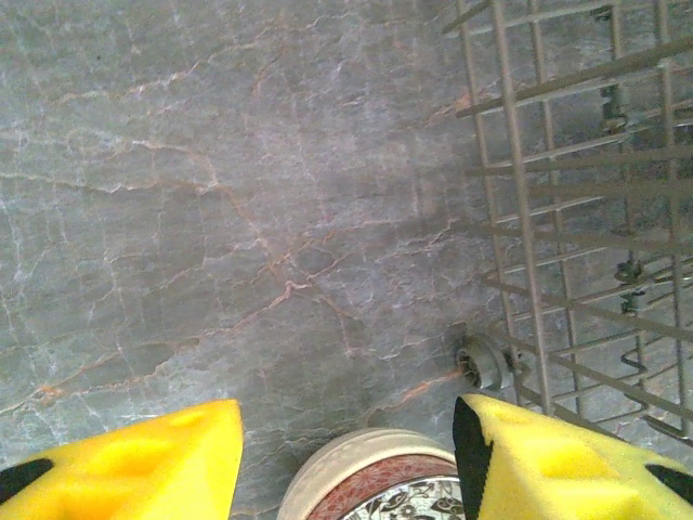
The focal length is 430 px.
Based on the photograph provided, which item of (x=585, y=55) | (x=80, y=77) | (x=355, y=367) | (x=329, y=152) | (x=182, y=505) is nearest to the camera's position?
(x=182, y=505)

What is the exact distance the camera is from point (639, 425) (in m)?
0.342

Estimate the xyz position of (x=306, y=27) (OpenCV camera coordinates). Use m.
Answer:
(-0.018, -0.121, 0.220)

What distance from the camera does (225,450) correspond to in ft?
0.278

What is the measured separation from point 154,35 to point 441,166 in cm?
16.6

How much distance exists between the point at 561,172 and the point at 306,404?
22.4 centimetres

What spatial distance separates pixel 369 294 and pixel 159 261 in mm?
115

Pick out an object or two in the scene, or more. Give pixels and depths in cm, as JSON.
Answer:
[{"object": "small wheel", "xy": [482, 363], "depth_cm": 24.8}]

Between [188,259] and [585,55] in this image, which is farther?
[585,55]

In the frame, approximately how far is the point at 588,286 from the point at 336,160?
0.209 metres

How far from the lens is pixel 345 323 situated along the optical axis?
246 millimetres

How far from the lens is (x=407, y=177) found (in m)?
0.249

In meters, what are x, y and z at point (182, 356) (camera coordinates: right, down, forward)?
(-0.082, 0.049, 0.218)

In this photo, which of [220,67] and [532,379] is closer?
[220,67]

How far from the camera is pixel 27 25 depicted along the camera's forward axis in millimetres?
181

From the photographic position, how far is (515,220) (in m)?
0.278

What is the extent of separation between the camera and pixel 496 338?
28.0 centimetres

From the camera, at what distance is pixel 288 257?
231mm
